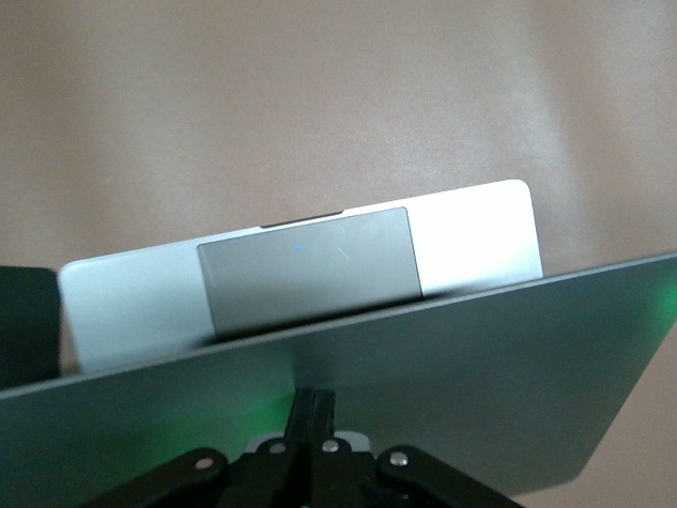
sensor-to-trackpad at (306, 271) distance	0.267 metres.
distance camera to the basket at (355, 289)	Not in view.
estimated 3D distance, pixel (35, 254) to pixel (636, 111)	0.411 metres.
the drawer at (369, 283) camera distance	Not in view.
lid pixel	(445, 372)
distance from camera to pixel (140, 36)	0.261 metres.
